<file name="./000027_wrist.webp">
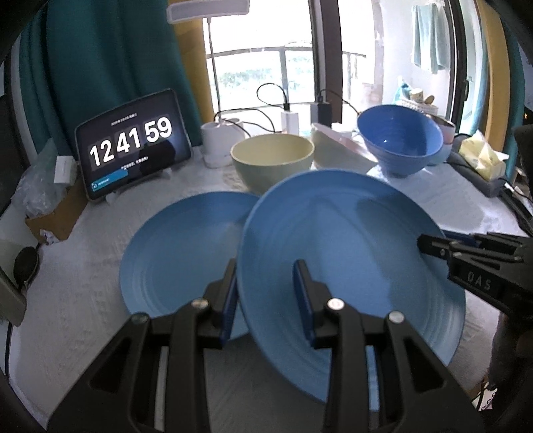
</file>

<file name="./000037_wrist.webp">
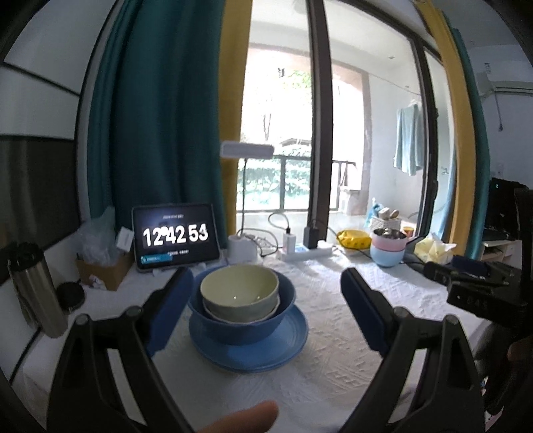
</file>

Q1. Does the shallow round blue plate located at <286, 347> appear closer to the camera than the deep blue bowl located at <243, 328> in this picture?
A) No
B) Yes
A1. A

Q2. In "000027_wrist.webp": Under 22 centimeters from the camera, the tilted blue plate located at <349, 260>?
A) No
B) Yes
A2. B

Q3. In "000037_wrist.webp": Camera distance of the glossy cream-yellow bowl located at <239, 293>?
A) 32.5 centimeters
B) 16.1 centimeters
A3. A

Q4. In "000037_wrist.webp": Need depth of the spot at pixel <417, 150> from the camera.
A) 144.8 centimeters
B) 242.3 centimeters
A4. A

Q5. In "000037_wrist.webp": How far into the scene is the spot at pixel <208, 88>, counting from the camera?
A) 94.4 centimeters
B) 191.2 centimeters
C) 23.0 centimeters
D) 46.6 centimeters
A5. D

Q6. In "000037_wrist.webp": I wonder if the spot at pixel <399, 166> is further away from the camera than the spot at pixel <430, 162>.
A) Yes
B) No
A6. A

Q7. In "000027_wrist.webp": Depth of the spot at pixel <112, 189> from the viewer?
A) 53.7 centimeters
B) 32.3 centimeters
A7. B

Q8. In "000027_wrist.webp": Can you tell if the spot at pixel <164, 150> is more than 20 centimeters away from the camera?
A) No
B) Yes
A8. B

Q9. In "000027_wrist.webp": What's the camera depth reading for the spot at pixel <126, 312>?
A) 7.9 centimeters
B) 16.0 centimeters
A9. B

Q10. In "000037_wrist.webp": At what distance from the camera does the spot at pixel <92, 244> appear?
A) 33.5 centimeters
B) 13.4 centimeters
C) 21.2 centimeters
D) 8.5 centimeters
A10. A

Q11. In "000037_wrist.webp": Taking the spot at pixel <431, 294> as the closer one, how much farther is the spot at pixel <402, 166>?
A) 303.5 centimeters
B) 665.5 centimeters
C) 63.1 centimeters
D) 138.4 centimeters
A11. D

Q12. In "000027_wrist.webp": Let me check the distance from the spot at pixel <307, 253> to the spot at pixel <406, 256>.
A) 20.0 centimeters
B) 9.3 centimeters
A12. B

